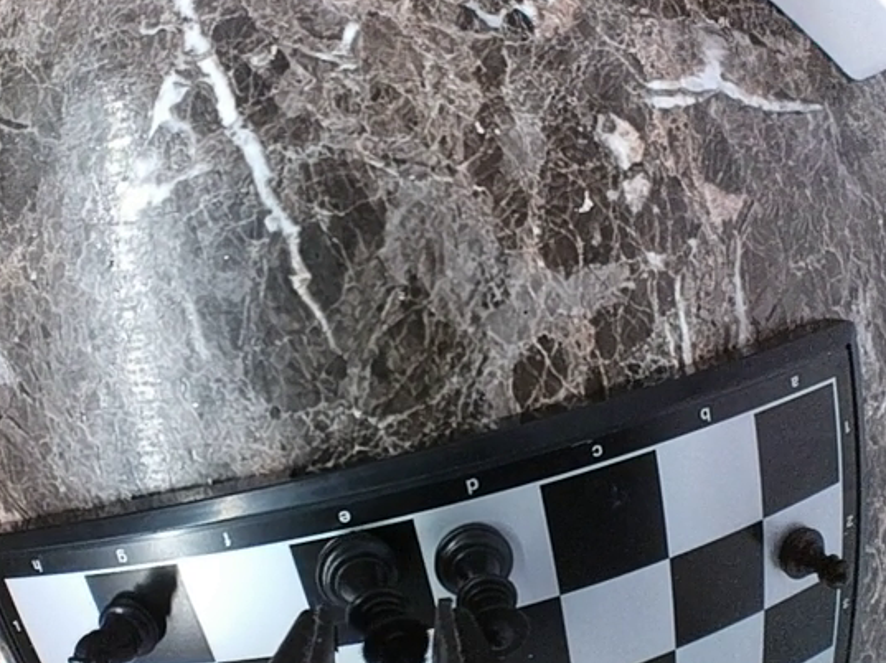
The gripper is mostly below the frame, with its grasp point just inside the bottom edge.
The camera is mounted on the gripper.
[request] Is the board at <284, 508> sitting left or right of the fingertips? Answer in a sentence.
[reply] I'm going with left.
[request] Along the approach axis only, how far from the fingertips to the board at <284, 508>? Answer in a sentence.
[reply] The board at <284, 508> is 41 millimetres ahead.
